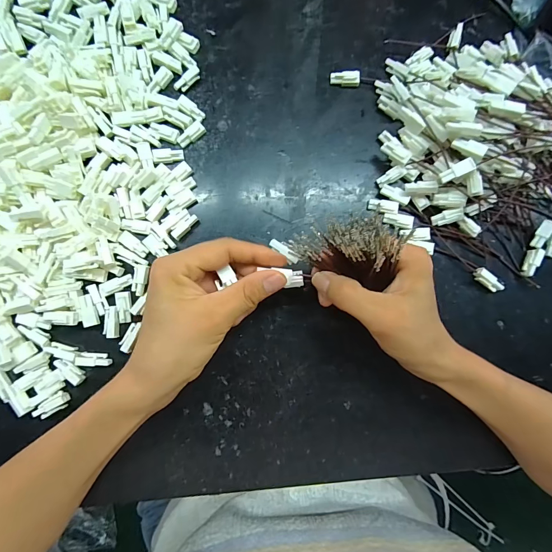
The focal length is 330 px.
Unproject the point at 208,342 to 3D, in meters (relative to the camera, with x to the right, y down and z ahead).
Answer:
(-0.042, 0.041, 0.208)

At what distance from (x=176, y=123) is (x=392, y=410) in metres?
0.303

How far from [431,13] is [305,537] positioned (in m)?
0.467

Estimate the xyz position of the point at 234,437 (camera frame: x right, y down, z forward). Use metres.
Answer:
(-0.033, 0.131, 0.273)

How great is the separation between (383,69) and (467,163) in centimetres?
12.0

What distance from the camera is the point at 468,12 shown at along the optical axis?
31.5cm

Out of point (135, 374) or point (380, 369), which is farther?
point (380, 369)

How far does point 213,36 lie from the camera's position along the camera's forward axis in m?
0.297

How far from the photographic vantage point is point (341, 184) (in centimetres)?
29.4

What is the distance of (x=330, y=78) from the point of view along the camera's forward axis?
0.298 metres

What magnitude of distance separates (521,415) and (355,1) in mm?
372

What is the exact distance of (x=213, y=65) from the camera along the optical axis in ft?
0.965

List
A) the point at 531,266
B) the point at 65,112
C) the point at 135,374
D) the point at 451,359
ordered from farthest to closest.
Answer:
the point at 531,266, the point at 65,112, the point at 451,359, the point at 135,374

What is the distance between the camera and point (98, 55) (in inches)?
10.77

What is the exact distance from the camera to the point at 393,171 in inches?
11.21

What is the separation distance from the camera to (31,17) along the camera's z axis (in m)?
0.280

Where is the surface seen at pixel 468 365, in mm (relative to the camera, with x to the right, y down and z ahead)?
(136, 63, 236)

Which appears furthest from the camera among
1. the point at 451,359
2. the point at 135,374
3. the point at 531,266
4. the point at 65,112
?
the point at 531,266

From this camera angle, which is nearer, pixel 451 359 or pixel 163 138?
pixel 451 359

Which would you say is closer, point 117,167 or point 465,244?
point 117,167

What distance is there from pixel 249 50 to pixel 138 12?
3.86 inches

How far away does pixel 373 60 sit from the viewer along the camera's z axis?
0.304 m

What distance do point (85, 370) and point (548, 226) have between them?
40.9 cm
